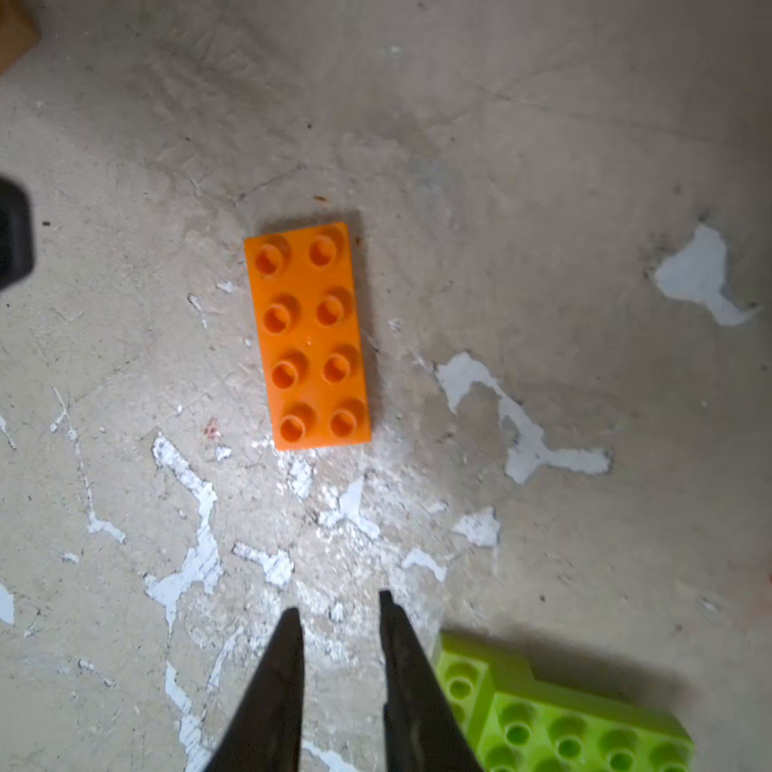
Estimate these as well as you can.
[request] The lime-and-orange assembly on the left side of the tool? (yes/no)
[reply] no
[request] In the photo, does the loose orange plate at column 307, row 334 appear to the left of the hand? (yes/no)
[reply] yes
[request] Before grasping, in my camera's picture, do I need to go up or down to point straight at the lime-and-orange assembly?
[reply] Down, in its own frame.
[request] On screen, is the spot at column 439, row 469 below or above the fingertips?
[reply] In the picture, the spot at column 439, row 469 is above the fingertips.
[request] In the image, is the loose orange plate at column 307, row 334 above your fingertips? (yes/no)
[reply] Yes.
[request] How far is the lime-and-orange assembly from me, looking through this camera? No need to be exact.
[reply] Its depth is about 5 inches.
